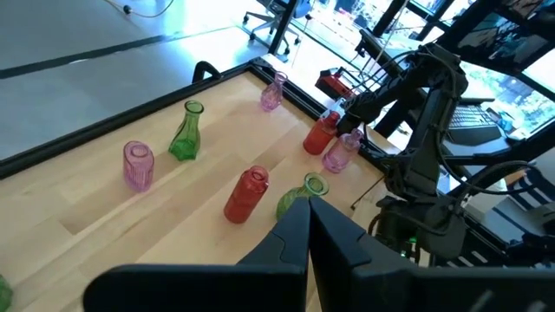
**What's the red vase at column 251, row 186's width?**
47mm

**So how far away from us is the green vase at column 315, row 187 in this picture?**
524mm

